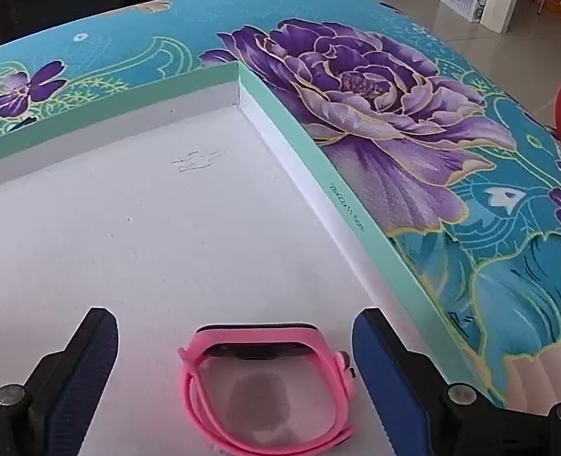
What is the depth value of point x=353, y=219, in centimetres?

16.9 centimetres

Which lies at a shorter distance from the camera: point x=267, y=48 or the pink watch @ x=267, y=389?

the pink watch @ x=267, y=389

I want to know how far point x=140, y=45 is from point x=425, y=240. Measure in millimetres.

246 millimetres

